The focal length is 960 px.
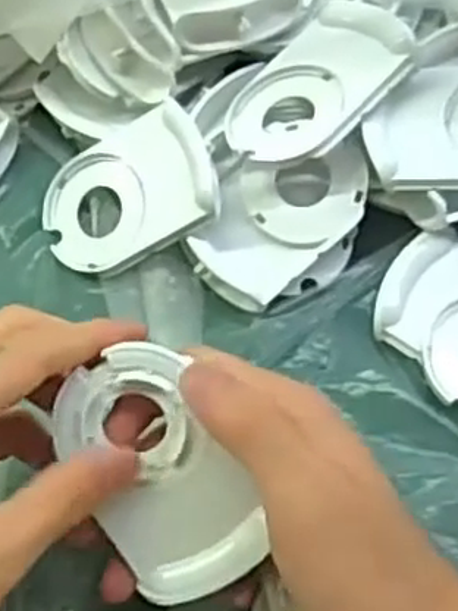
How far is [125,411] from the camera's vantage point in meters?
0.323

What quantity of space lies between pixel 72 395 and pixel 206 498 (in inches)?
2.30

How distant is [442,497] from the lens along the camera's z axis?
0.363 meters

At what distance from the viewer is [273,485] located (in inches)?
11.14

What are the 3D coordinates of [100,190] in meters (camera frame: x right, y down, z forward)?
(-0.057, -0.051, 0.423)

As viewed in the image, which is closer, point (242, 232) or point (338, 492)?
point (338, 492)

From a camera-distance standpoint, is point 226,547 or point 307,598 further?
point 226,547

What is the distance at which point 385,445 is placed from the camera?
380mm

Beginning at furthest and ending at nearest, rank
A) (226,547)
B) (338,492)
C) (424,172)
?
(424,172) → (226,547) → (338,492)

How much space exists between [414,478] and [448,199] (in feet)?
0.364

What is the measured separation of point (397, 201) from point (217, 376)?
15.2cm

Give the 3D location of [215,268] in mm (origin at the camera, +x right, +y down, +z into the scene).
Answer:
(-6, -16, 406)

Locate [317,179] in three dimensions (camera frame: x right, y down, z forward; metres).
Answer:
(0.038, -0.054, 0.409)

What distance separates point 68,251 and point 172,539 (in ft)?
0.481

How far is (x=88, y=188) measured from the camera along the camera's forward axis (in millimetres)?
424

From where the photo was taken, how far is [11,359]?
291mm

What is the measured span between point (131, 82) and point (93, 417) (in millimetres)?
176

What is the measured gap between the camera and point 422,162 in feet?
1.280

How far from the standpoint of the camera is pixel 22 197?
0.439m

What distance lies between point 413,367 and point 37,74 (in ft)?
0.743

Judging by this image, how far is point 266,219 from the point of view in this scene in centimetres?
40.6

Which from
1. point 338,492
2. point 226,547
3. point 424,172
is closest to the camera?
point 338,492
